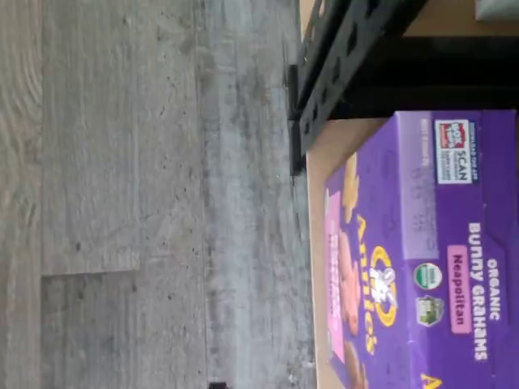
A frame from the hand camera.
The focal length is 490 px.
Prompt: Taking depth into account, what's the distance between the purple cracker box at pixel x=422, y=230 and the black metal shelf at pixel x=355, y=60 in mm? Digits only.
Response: 87

